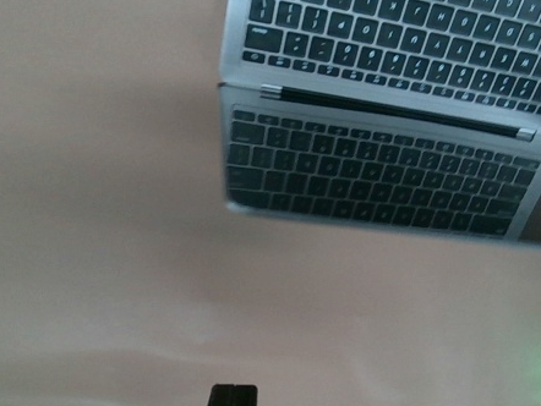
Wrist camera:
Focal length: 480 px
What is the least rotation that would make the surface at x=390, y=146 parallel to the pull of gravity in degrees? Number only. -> 90
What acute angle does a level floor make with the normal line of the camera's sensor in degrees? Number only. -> 61
